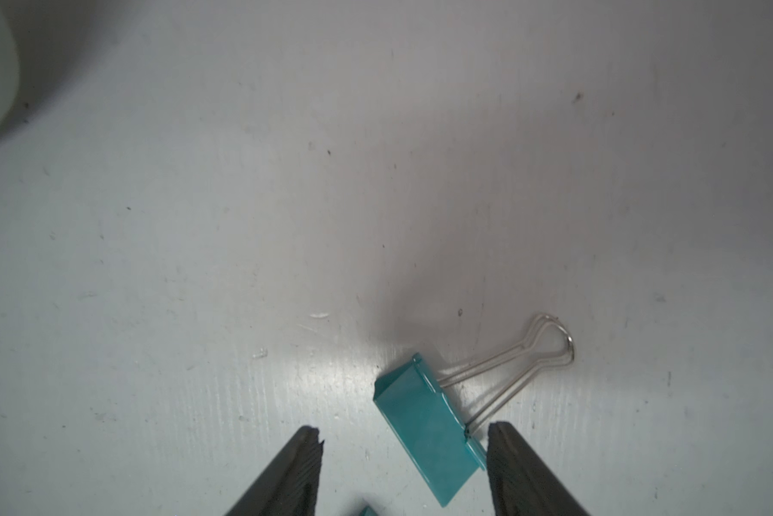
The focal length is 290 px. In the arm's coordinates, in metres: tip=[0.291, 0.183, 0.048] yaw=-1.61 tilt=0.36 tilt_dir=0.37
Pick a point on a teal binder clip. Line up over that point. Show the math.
Teal binder clip: pixel (446, 452)
Going straight down, the gripper lands at: (396, 388)
Offset right in the picture ≈ 0.021 m
Offset up in the picture ≈ -0.024 m
Picture right, in the arm's axes = (cos(yaw), sin(yaw)) = (cos(-1.61), sin(-1.61)) = (-0.039, -0.999)
Picture up, in the arm's axes = (-sin(yaw), cos(yaw)) = (0.999, -0.039)
Move = offset right · picture right + offset up · picture up = 0.021 · (-0.039, -0.999) + (-0.024) · (0.999, -0.039) = (-0.025, -0.020) m
New position = tip + move = (0.291, 0.183) + (-0.025, -0.020) = (0.266, 0.163) m
Distance to move = √((-0.025)² + (-0.020)²) = 0.032 m
Lined up already (within 0.02 m)? 0.032 ≥ 0.02, so no
